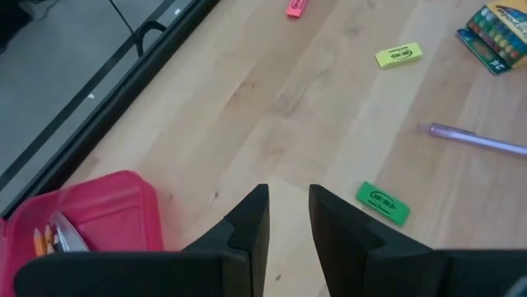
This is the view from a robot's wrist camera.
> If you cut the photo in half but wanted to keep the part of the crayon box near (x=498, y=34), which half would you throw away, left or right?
left
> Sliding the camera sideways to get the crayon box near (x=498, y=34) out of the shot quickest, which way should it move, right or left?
left
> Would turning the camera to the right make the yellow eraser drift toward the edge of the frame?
no
